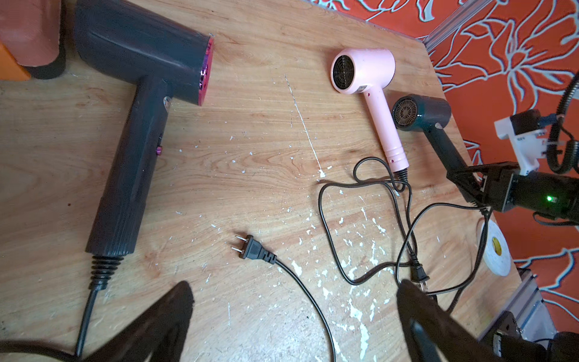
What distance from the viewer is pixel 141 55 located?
0.646 feet

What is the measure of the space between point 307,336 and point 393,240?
211mm

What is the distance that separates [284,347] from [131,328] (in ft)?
0.758

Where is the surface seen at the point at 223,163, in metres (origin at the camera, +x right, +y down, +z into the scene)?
(-0.091, -0.014, 0.265)

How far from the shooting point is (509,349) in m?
0.397

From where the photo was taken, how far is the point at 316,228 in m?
0.301

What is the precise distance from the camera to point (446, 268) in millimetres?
411

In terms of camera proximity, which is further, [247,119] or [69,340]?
[247,119]

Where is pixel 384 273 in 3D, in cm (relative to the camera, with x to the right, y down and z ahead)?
(15.0, 15.2, 33.5)

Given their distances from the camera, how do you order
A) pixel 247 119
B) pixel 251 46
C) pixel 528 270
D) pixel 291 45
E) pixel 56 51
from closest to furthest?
pixel 56 51 → pixel 247 119 → pixel 251 46 → pixel 291 45 → pixel 528 270

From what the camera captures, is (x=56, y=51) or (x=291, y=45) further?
(x=291, y=45)

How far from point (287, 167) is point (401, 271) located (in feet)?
0.860

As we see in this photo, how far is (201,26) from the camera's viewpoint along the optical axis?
1.011 ft

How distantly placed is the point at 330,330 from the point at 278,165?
221 mm

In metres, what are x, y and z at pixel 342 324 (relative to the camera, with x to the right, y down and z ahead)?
(0.067, 0.192, 0.278)

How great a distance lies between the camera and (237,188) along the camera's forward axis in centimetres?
26.5

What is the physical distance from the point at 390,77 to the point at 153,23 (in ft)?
1.267

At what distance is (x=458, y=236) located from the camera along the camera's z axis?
45.9cm

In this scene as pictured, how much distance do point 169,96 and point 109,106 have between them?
0.232 ft

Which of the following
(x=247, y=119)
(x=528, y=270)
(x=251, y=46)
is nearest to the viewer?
(x=247, y=119)

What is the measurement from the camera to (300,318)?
25.6 centimetres

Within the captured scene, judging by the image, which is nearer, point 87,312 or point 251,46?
point 87,312

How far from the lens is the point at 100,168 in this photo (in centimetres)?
20.7
